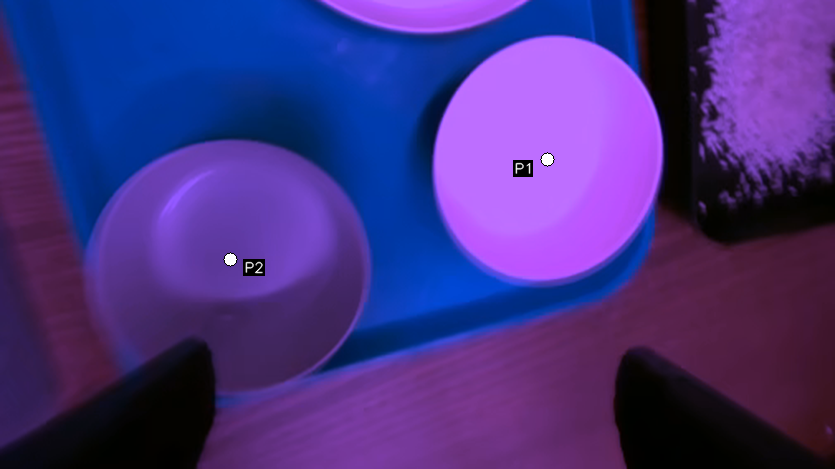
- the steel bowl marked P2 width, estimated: 12.2 centimetres.
